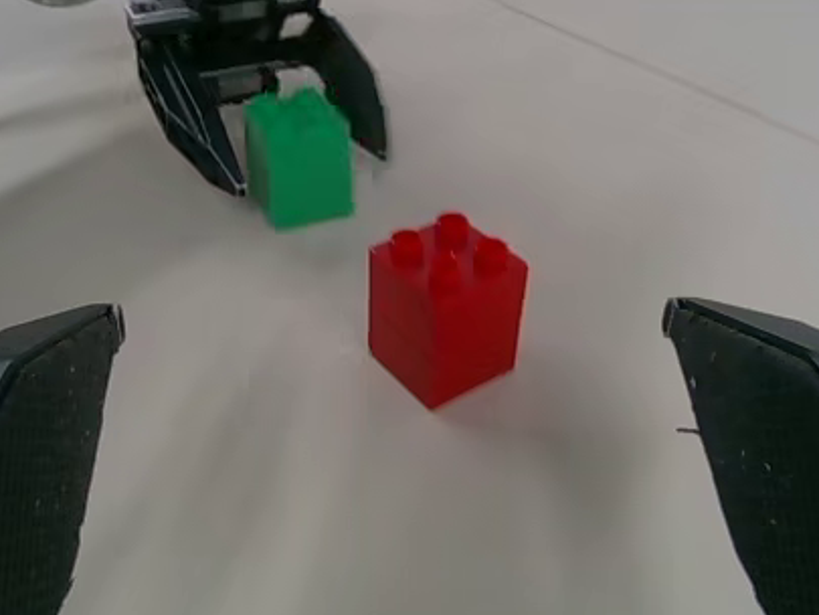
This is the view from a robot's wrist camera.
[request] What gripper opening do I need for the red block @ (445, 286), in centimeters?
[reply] 4.1
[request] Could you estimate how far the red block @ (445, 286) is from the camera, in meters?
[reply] 0.202
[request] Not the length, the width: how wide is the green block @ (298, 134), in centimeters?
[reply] 3.8
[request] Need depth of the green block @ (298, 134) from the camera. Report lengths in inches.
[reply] 10.7
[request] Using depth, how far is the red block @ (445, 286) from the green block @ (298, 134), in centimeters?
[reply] 9.7
